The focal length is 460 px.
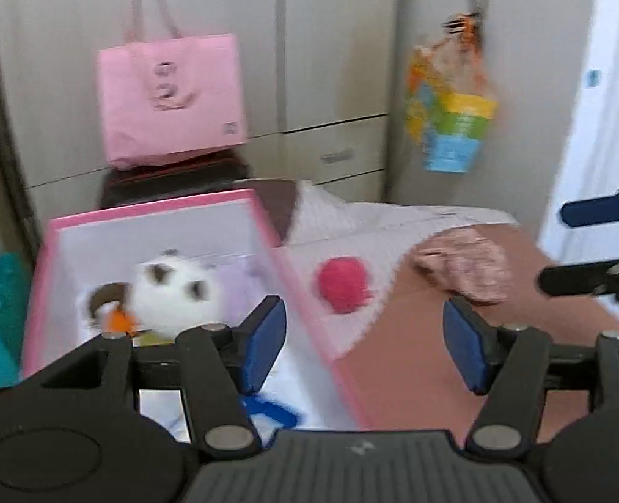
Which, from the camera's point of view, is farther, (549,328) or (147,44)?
(147,44)

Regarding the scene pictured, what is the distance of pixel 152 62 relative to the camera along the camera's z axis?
879 millimetres

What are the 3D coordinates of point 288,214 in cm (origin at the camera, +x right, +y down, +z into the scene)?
(-3.1, -5.4, 65.9)

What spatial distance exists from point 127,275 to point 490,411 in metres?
0.441

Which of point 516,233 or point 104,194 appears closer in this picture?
point 516,233

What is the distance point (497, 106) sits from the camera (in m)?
0.877

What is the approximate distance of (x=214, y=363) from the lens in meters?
0.091

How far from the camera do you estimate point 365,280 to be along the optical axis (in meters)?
0.460

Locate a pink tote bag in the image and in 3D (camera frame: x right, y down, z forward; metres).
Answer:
(173, 103), at (-0.297, -0.307, 0.907)

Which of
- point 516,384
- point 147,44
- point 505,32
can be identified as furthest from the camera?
point 147,44

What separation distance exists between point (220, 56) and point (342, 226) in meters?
0.535

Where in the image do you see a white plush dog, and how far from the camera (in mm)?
(176,294), 353 mm

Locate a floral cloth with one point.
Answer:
(467, 263)

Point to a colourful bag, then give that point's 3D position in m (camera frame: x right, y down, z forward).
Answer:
(449, 121), at (0.285, -0.264, 0.877)

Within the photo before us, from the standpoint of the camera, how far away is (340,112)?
124.1 centimetres

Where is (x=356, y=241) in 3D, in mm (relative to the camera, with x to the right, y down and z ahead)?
(58, -12, 564)

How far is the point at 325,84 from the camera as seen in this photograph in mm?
1173

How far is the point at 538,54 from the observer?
0.733 metres

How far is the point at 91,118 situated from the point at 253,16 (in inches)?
17.97

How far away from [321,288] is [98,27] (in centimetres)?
80.6

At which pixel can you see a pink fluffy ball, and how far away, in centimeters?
(343, 283), 45.2 centimeters

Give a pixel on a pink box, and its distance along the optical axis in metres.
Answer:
[293,288], 0.340 metres

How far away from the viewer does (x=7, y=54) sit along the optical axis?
777 millimetres
